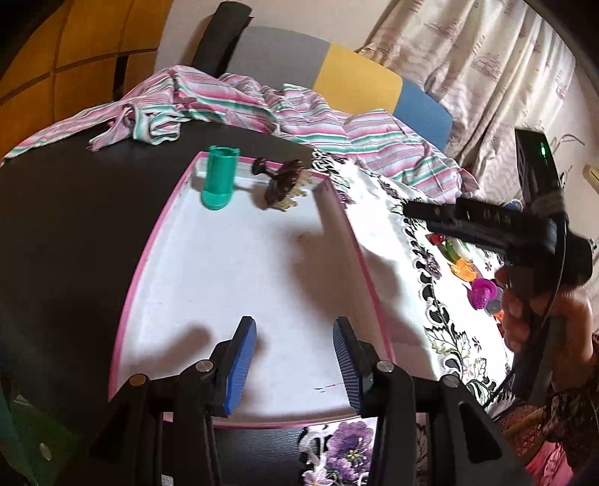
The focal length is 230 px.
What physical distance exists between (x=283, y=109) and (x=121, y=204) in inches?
23.00

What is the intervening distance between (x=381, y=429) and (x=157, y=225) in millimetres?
200

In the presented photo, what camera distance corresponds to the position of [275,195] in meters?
0.254

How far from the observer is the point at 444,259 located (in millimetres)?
368

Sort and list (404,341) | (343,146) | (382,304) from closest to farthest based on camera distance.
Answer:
(404,341) < (382,304) < (343,146)

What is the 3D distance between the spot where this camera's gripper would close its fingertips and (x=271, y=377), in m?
0.053

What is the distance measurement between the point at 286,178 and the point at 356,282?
0.134 meters

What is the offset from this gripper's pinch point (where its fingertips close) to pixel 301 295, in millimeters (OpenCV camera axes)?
(7, -4, 73)

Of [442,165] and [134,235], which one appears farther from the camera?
[442,165]

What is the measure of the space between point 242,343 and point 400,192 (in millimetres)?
523

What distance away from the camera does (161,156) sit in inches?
11.11

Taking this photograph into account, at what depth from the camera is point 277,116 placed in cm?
58.8

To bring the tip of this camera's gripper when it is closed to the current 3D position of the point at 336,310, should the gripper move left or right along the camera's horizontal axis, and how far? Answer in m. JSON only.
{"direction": "right", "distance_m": 0.038}

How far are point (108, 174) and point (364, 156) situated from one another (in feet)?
2.309

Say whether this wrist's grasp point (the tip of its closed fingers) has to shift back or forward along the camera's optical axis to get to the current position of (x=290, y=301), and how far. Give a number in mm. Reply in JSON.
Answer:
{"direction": "forward", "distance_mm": 66}

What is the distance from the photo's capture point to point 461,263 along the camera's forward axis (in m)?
0.348

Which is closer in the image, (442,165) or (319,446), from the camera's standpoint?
(319,446)

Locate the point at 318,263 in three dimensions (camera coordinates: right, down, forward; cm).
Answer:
(2.5, 0.2, 23.6)

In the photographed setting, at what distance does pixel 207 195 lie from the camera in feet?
0.801

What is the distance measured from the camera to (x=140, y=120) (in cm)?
27.4

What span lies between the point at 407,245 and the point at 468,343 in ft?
0.601

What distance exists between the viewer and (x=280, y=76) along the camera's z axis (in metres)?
0.714

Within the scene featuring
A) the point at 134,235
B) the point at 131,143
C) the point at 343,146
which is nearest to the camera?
the point at 134,235

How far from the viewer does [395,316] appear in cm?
22.8

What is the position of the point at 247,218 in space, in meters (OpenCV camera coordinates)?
(-0.052, -0.048, 0.248)

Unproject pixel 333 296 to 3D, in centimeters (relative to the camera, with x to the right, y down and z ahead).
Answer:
(3.6, 3.3, 21.4)
